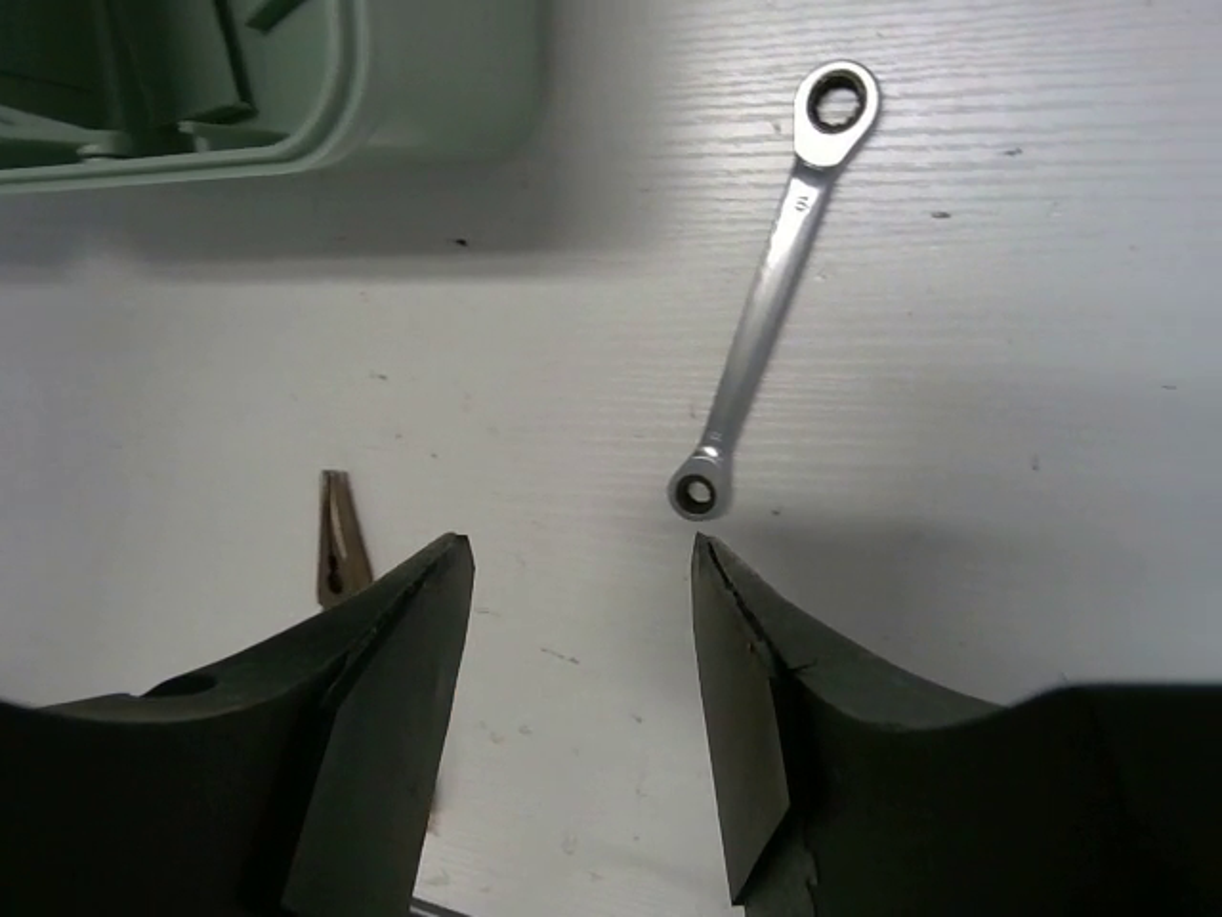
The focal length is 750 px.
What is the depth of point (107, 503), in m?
0.360
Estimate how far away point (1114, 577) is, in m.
0.208
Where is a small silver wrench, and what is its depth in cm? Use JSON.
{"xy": [701, 482], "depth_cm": 24.3}
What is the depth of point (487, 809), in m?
0.318
